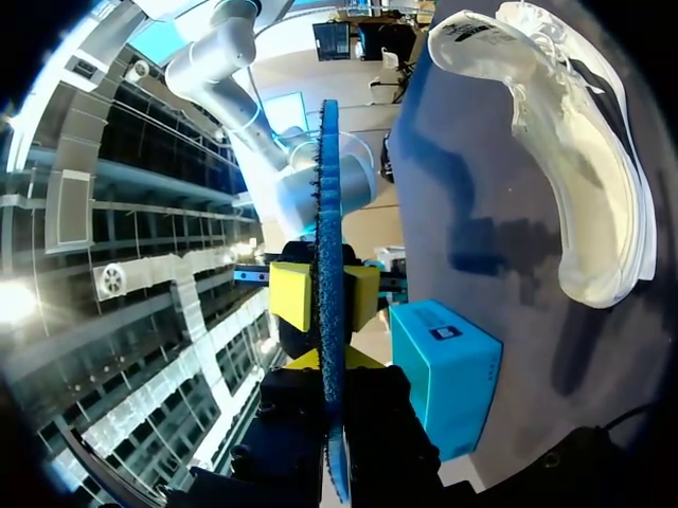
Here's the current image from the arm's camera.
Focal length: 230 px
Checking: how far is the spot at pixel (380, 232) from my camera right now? 2.311 m.
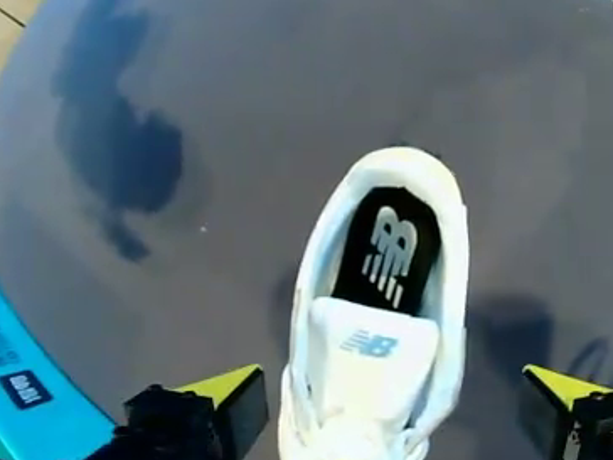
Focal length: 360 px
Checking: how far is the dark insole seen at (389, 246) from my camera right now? 0.215 m.
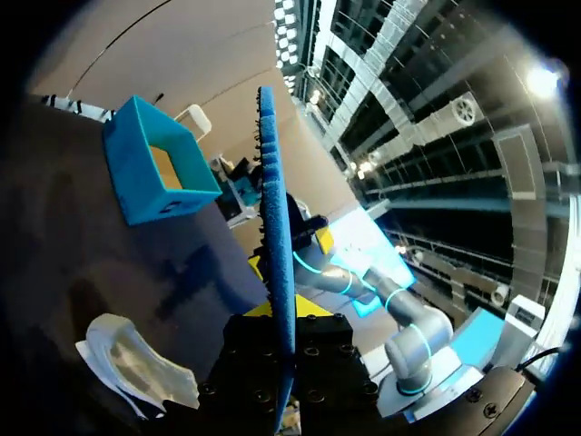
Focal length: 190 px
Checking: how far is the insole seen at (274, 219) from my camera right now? 0.069 m.
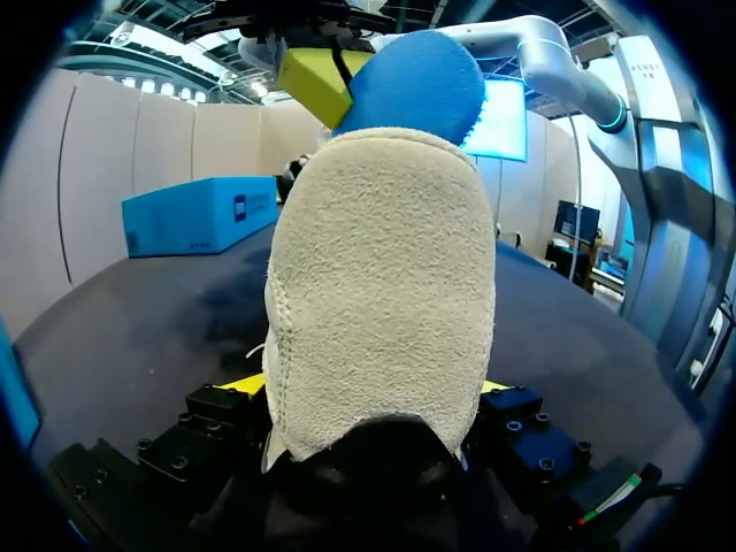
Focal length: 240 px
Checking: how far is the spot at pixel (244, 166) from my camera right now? 2.223 m.
